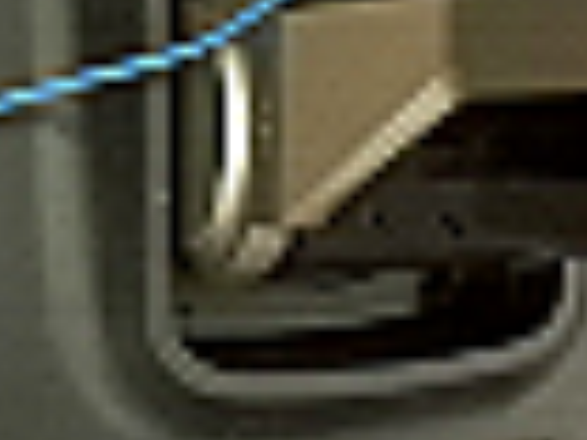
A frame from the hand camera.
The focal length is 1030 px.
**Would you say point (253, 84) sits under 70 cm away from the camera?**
Yep

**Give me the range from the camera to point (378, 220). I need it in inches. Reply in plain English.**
Point (378, 220) appears at a camera distance of 13.4 in.

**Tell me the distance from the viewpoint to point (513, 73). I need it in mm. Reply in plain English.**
Seen from the camera, point (513, 73) lies at a depth of 269 mm.

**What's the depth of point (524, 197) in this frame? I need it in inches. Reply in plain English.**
Looking through the camera, point (524, 197) is about 11.6 in away.

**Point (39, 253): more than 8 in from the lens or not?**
Yep

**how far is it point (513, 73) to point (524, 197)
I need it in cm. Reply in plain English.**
Measured in 3D, the distance from point (513, 73) to point (524, 197) is 4.1 cm.

